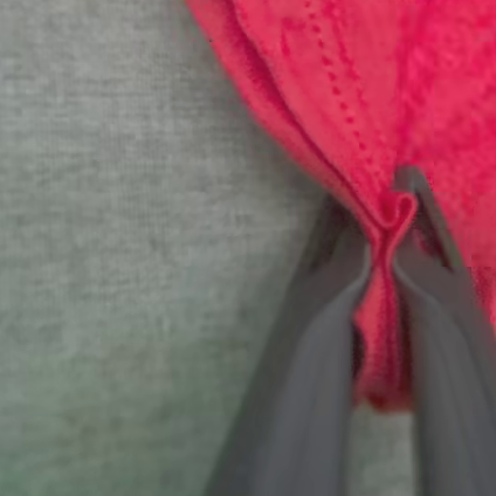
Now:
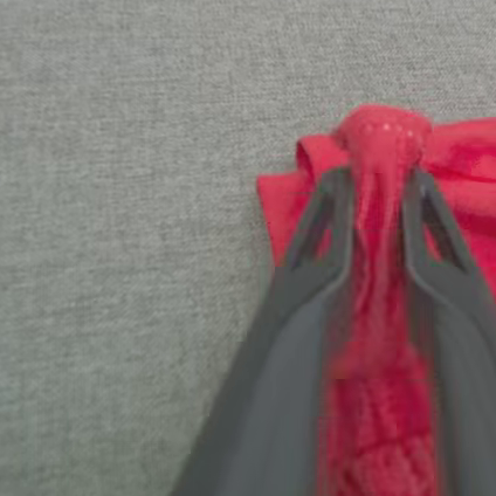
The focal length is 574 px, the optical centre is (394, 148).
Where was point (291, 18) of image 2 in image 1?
out of view
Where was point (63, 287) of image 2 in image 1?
out of view
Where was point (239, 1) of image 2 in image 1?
out of view
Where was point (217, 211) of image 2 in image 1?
out of view
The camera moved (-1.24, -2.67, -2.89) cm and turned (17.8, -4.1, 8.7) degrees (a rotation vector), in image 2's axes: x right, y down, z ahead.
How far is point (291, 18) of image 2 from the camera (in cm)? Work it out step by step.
Same point in image 1: out of view, so can't triangulate
Estimated depth ≈ 18.1 cm
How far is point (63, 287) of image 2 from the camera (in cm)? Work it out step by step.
Same point in image 1: out of view, so can't triangulate
Estimated depth ≈ 12.3 cm
